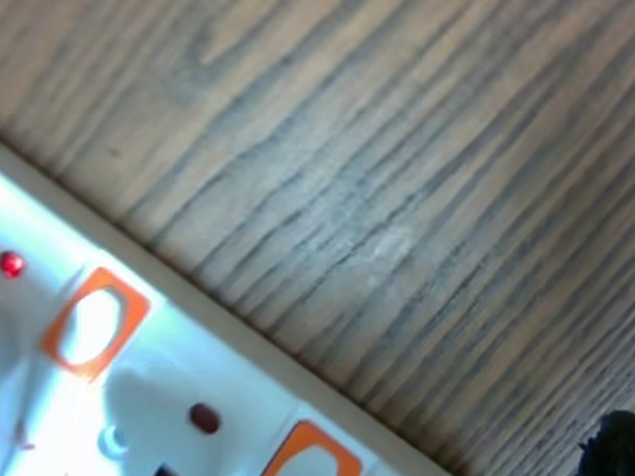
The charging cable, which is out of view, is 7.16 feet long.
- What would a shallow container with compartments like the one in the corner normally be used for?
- It is normally used to keep small items sorted and together.
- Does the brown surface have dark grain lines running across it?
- Yes, it does.
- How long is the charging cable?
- 7.16 feet
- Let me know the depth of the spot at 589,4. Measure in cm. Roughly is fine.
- 13 cm.
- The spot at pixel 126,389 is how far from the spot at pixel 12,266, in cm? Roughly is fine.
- 4 cm.
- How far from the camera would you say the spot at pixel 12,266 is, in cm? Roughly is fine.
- 13 cm.
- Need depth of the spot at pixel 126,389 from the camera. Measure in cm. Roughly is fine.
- 13 cm.
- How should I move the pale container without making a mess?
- Keep it level and lift it slowly so the small loose pieces inside don't spill.
